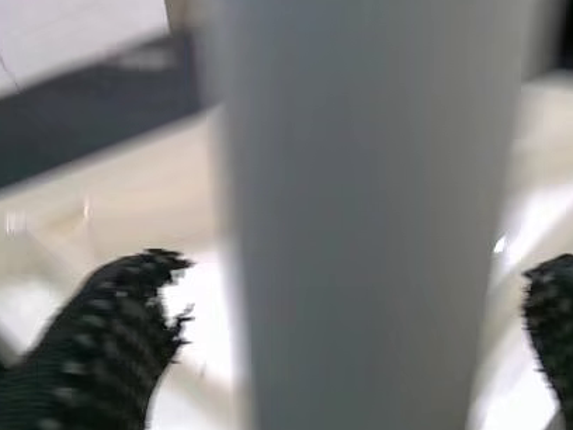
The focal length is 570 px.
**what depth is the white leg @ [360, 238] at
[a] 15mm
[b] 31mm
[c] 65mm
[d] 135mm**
[c]

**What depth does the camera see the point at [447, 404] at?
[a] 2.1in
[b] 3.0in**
[b]

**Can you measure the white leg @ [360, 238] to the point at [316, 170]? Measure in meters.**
0.009m.

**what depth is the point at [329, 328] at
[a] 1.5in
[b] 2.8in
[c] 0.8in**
[b]

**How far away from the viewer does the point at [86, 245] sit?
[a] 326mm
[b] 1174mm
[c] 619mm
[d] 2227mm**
[a]

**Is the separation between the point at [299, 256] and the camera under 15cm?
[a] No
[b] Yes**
[b]

